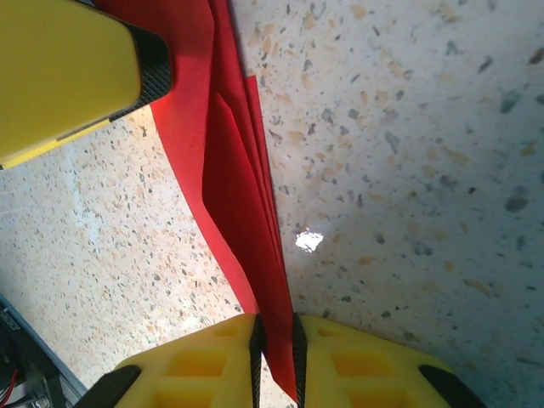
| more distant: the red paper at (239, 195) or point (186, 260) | Point (186, 260) |
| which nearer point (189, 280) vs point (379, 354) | Point (379, 354) |
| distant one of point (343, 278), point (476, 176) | Point (343, 278) |
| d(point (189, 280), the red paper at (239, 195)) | 4.8 cm |
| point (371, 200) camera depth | 7.2 cm |
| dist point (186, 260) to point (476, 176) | 9.5 cm |
